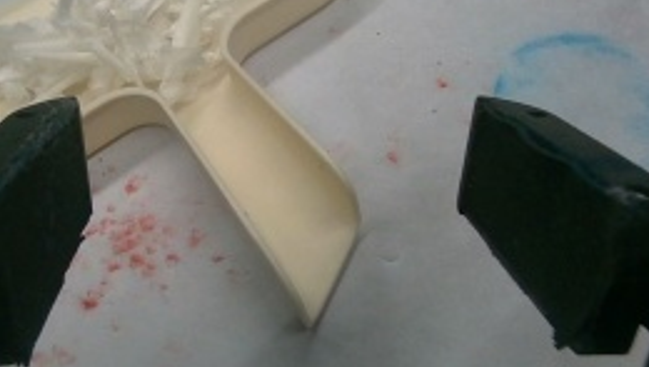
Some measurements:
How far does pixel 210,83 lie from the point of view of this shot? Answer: ~17.3 centimetres
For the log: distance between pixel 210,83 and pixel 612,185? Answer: ~12.8 centimetres
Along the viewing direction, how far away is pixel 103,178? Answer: ~16.2 centimetres
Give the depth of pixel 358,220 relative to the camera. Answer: ~14.6 centimetres
